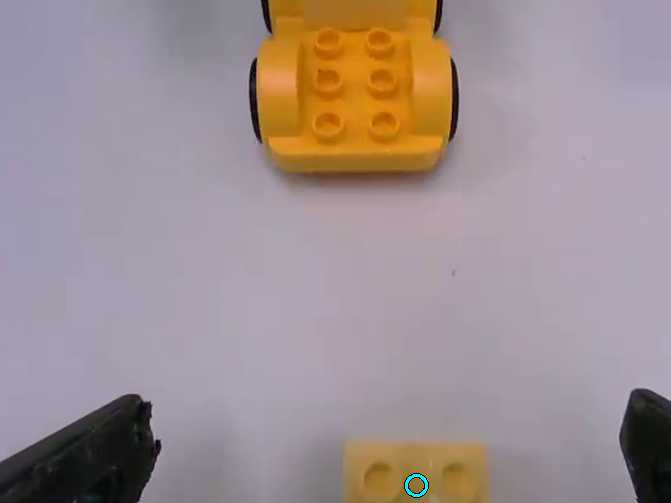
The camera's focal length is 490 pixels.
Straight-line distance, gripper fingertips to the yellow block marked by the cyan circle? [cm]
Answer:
2.0 cm.
